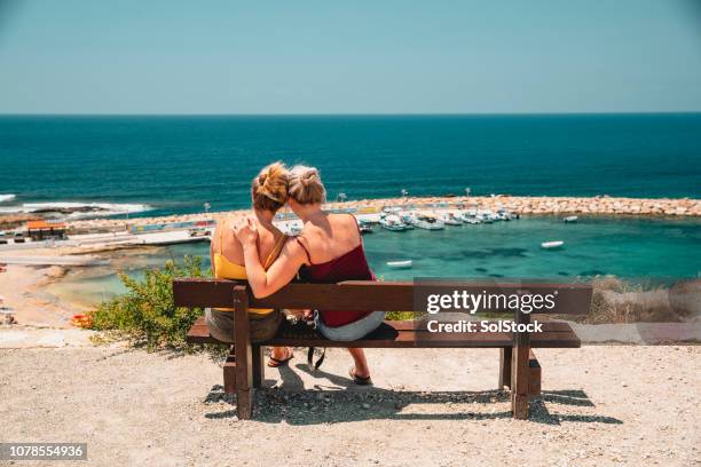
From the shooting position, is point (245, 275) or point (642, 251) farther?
point (642, 251)

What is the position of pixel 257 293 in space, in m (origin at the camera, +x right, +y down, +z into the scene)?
(-0.63, 0.40, 4.13)

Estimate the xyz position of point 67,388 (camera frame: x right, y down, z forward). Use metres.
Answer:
(-2.31, 1.26, 5.02)

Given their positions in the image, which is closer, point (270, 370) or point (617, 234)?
point (270, 370)

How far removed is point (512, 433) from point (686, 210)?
53704 millimetres

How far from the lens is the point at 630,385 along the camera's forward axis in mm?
5066

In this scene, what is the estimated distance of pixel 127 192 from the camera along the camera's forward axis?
219 feet

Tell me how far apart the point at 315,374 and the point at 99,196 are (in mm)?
64498

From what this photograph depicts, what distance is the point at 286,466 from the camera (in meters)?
3.74

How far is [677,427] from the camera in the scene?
427cm

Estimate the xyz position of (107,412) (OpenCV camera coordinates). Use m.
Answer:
(-1.79, 1.32, 4.53)

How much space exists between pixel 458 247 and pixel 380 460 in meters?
35.7

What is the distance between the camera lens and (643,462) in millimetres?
3775

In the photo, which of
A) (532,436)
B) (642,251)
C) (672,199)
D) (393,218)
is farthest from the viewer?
(672,199)

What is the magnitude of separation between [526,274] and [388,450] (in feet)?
97.2

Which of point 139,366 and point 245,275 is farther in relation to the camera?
point 139,366

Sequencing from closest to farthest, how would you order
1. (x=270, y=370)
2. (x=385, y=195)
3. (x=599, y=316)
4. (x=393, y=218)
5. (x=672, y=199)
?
(x=270, y=370), (x=599, y=316), (x=393, y=218), (x=672, y=199), (x=385, y=195)

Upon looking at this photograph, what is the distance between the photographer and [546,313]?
4215mm

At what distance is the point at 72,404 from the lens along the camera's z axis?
4.70 metres

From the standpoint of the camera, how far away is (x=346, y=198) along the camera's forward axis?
207 ft

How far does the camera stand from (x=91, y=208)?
5484cm

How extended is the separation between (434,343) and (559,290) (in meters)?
0.96

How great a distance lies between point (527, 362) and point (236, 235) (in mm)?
2203
